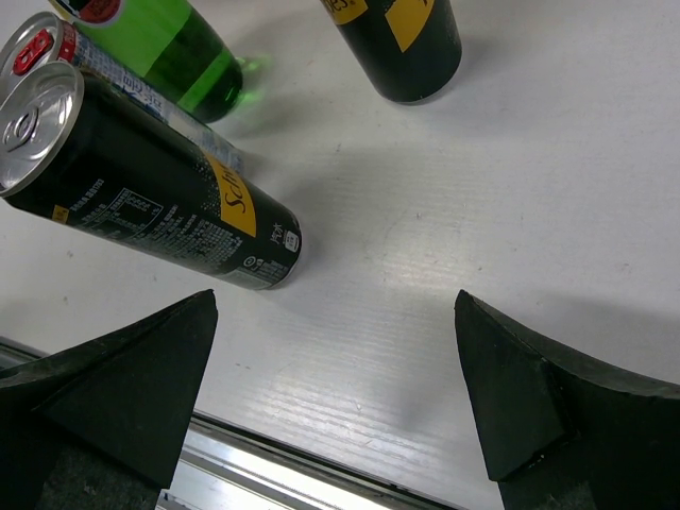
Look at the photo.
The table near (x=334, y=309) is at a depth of 0.24 metres.
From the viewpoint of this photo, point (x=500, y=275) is 0.21 metres away.
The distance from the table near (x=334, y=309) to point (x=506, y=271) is 0.10 metres.
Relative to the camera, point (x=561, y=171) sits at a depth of 0.21 metres.
